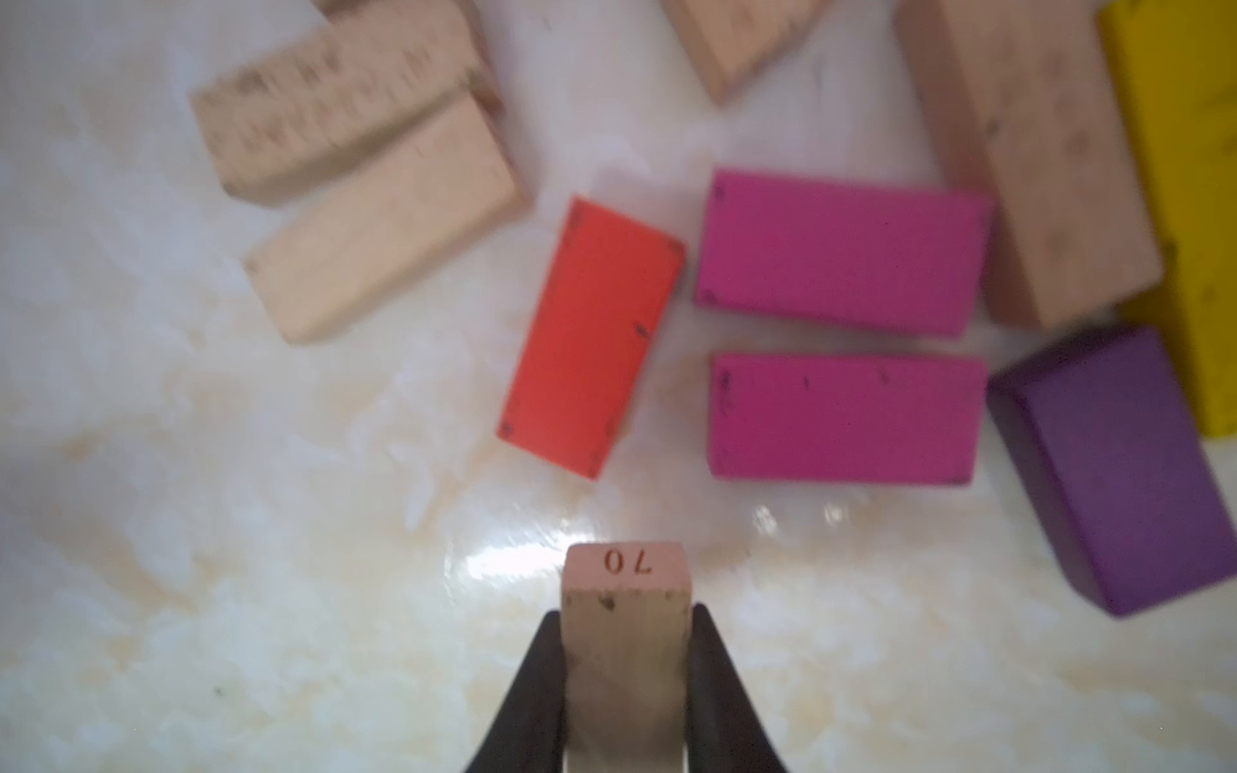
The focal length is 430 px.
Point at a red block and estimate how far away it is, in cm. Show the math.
Location: (592, 334)
Opposite edges: (541, 458), (633, 219)
Size in pixels = sqrt((633 - 541)^2 + (458 - 219)^2) = 256 px
Real size ≈ 5.9 cm
Depth = focal length * real size / size in pixels = 430 * 5.9 / 256 = 9.9 cm
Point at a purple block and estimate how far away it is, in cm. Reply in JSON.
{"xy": [1117, 469], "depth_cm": 9.7}
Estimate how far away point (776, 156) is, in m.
0.108
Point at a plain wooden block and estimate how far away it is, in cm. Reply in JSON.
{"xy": [627, 642], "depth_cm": 7.2}
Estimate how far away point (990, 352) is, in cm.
11.0
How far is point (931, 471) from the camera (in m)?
0.102
